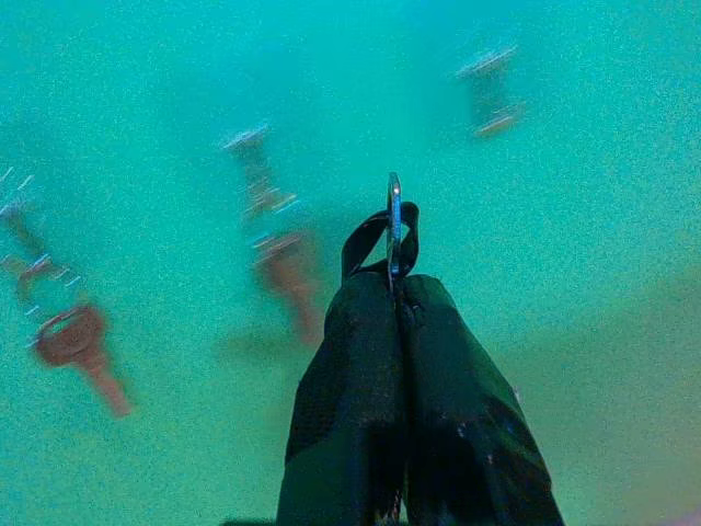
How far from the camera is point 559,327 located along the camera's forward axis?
0.755ft

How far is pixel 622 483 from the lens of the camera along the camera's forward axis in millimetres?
298

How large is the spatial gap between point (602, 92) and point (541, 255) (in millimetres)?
73

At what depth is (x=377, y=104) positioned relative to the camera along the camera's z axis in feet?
0.548

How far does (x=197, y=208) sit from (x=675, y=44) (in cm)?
20.0

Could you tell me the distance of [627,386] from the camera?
25.9cm

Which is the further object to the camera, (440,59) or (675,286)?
(675,286)

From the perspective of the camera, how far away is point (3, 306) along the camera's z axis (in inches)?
6.87

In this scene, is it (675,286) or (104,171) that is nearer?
(104,171)

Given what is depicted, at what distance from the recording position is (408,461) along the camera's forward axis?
65 mm

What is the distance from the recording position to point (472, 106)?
0.173 m

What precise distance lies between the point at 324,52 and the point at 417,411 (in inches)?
5.28

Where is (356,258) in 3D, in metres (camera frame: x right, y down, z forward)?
(0.000, -0.001, 0.101)

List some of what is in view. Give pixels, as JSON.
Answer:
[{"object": "thin metal key ring", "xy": [393, 219]}]

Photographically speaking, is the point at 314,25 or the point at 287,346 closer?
the point at 314,25

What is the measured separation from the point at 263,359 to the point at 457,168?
12.1 cm

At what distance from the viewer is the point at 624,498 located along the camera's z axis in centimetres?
30.5

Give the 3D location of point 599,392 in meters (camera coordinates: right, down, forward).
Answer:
(0.142, 0.076, 0.257)
